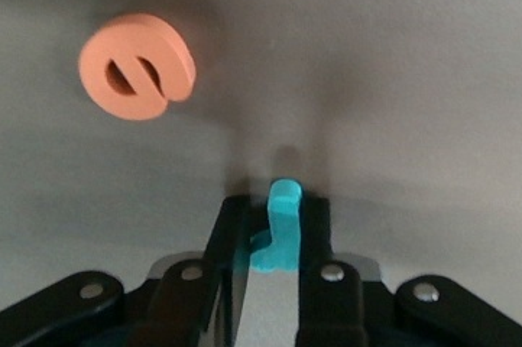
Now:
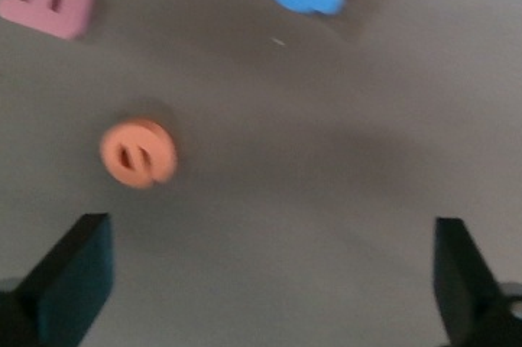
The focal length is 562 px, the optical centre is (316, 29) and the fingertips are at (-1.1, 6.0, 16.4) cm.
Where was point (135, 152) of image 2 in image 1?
[133, 66]
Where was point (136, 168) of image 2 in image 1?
[137, 90]
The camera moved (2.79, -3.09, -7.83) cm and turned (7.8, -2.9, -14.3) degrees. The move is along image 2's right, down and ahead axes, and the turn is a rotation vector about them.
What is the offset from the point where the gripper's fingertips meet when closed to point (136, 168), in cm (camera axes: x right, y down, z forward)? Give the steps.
Same point in image 1: (137, 90)
Lens distortion: small
Corrected for the turn = (137, 90) rotated by (-7.8, 2.9, 14.3) degrees = (146, 123)
Disparity in y = 123 − 168 = -45 px
Pixels from centre = 123 − 29 = 94 px
Depth = (focal length × move down − pixels from centre × move ahead) ÷ disparity = (562 × (-3.09) − 94 × (-7.83)) ÷ (-45) = (-1736.58 − (-736.02)) ÷ (-45) = -1000.56 ÷ (-45) = 22.2 cm
Right of the camera = (x − centre x) × depth ÷ focal length = (136 − 316) × 22.2 ÷ 562 = -7.1 cm
Down from the camera = (y − centre y) × depth ÷ focal length = (168 − 29) × 22.2 ÷ 562 = 5.5 cm
Offset = (right, down, depth) − fingertips = (-7.1, 5.5, 22.2) − (-1.1, 6.0, 16.4) = (-6.0, -0.5, 5.8) cm
Between the fingers? no
